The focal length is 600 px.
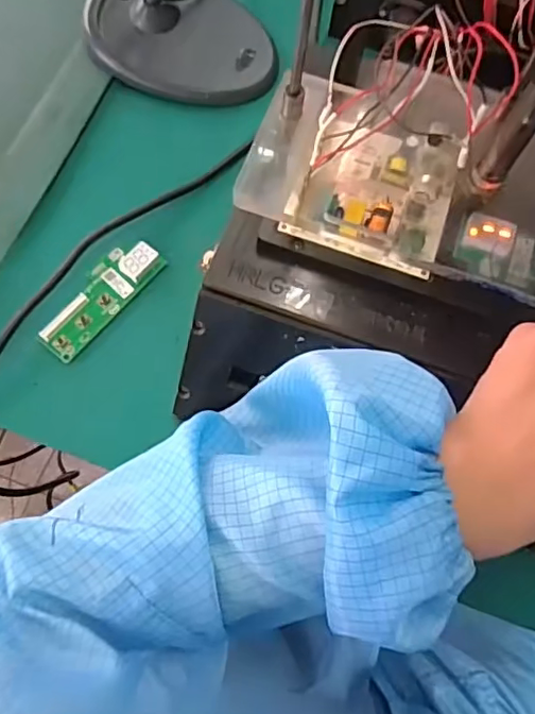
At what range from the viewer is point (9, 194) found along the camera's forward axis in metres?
0.44

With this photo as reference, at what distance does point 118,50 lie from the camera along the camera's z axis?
0.47 metres

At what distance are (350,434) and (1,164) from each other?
36.8cm

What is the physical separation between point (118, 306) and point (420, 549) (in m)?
0.27

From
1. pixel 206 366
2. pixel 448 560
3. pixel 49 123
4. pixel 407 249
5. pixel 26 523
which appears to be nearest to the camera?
pixel 448 560

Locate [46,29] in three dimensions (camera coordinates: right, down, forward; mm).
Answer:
(-195, -289, 507)

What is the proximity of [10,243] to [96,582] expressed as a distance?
274 millimetres

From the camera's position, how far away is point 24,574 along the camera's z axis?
0.815 ft

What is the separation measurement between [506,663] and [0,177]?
1.925 ft

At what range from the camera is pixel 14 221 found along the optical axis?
43.1cm

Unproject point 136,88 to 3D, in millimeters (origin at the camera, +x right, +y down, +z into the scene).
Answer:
(-109, -223, 483)

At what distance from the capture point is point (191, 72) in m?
0.50

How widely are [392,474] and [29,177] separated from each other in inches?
14.40

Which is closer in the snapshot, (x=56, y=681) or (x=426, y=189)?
(x=56, y=681)

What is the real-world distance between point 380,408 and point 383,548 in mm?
50

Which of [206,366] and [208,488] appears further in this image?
[206,366]

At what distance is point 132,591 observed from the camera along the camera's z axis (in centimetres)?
25.2

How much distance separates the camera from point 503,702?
0.53 meters

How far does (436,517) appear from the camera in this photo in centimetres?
22.5

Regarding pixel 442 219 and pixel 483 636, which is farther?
pixel 483 636

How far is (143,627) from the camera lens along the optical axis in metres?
0.26

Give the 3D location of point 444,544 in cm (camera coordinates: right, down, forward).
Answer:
(6.4, 6.8, 22.3)

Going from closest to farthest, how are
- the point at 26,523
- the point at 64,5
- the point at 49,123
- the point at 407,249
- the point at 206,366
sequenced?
the point at 26,523 → the point at 407,249 → the point at 206,366 → the point at 49,123 → the point at 64,5
